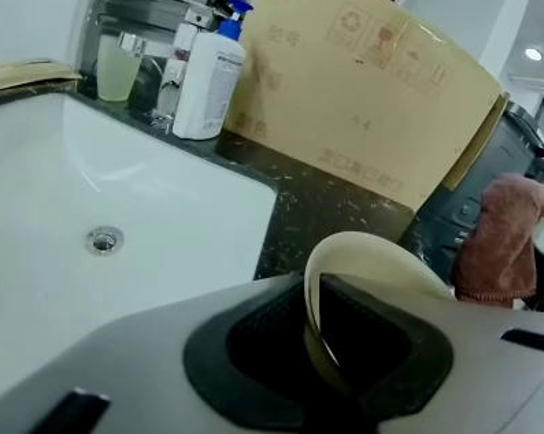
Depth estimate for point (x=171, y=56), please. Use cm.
Approximately 22.2 centimeters
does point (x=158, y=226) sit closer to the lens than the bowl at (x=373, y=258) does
No
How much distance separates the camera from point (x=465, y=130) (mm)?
Approximately 286 millimeters
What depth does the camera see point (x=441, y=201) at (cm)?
Approximately 70.5 centimeters
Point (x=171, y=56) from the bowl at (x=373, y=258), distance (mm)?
Approximately 332 millimeters
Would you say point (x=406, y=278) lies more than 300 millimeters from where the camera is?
No
